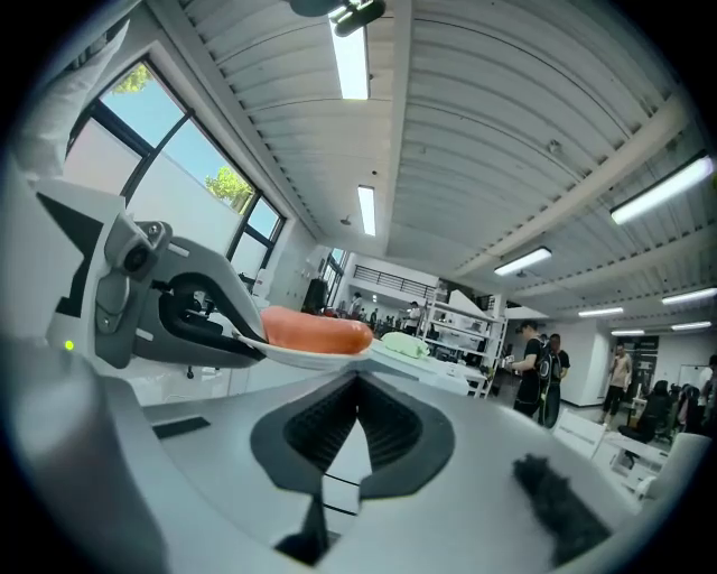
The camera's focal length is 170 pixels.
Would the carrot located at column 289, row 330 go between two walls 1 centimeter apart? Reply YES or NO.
NO
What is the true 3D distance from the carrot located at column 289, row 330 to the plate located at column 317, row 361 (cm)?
2.9 centimeters
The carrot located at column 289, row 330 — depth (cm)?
11.0 centimeters
